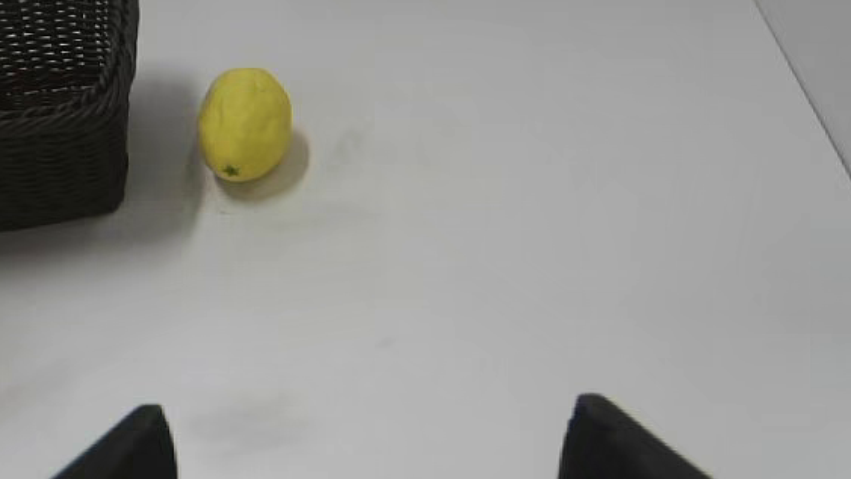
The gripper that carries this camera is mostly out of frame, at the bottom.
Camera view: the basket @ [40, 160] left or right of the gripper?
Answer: left
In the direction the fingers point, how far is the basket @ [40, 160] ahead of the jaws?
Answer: 0.326 m
